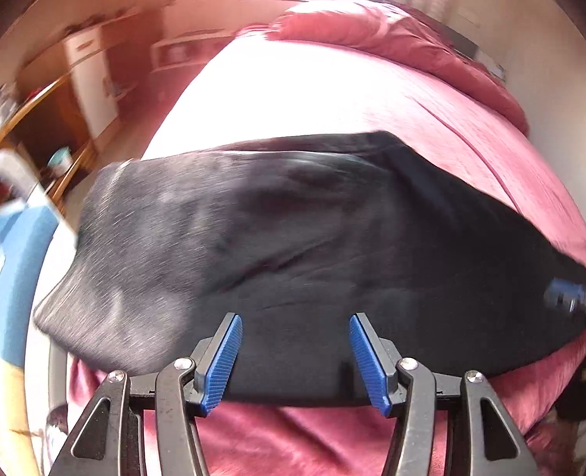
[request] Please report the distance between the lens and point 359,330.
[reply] 10.0 cm
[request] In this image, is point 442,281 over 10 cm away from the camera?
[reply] Yes
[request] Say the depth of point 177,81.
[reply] 113.4 cm
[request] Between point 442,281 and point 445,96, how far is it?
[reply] 73.7 cm
